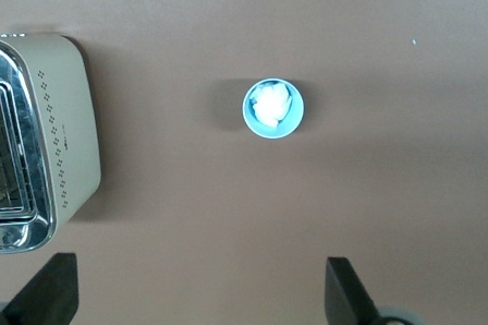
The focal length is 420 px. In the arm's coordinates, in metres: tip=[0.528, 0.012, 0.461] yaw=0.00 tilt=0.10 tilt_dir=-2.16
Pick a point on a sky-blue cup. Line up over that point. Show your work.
Sky-blue cup: pixel (289, 123)
Where the gripper would land: (240, 107)
Offset right in the picture ≈ 0.067 m
Offset up in the picture ≈ -0.016 m
Picture right, in the arm's axes = (cos(yaw), sin(yaw)) = (cos(0.00), sin(0.00)) = (1.000, 0.000)
Picture up, in the arm's axes = (-sin(yaw), cos(yaw)) = (0.000, 1.000)
Move = offset right * picture right + offset up * picture up = 0.067 * (1.000, 0.000) + (-0.016) * (0.000, 1.000) = (0.067, -0.016) m
Goal = tip + move = (0.528, 0.012) + (0.067, -0.016) = (0.595, -0.004) m
Length of the move = sqrt(0.067^2 + (-0.016)^2) = 0.069 m
Lined up before moving (within 0.02 m)? 0.069 >= 0.02, so no
